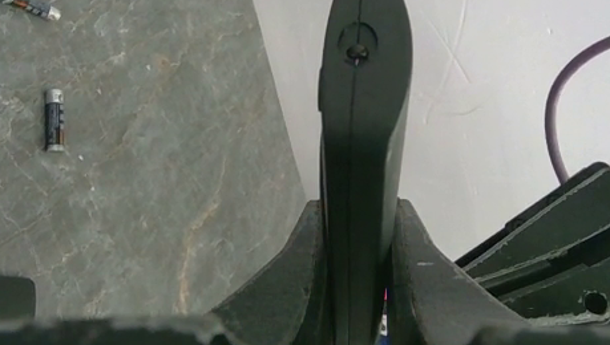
From the lens, point (285,81) is about 806 mm away.
Between point (114,210) and point (285,81), the distance is 408 mm.
Of point (518,185) and point (250,270), the lower depth value goes to point (250,270).
Point (250,270) and point (592,254) are 468 mm apart.
